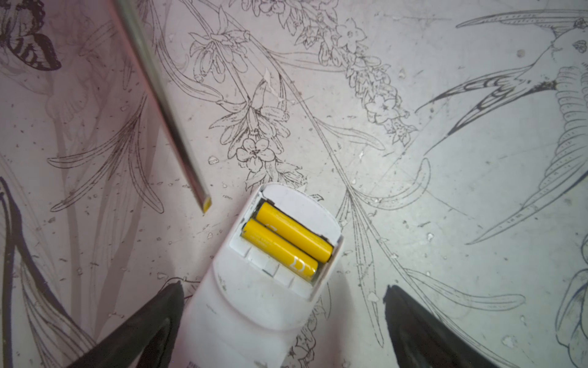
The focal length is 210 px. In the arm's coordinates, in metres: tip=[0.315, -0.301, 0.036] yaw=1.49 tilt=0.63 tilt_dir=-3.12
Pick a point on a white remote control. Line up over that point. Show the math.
White remote control: at (254, 305)
Where the gripper would land: (282, 291)
Offset right in the image ≈ -0.014 m
Offset up in the image ≈ -0.006 m
Image right, in the arm's axes = (cos(yaw), sin(yaw)) = (cos(1.49), sin(1.49)) = (0.081, 0.997)
Image up, in the arm's axes = (-sin(yaw), cos(yaw)) = (-0.997, 0.081)
Move = offset right * image right + offset up * image up = -0.014 * (0.081, 0.997) + (-0.006) * (-0.997, 0.081) = (0.005, -0.014) m
Target = tip + move = (0.315, -0.301) + (0.005, -0.014) = (0.320, -0.315) m
Length of the move = sqrt(0.005^2 + (-0.014)^2) = 0.015 m
Lined up before moving (within 0.02 m)? 0.015 < 0.02, so yes
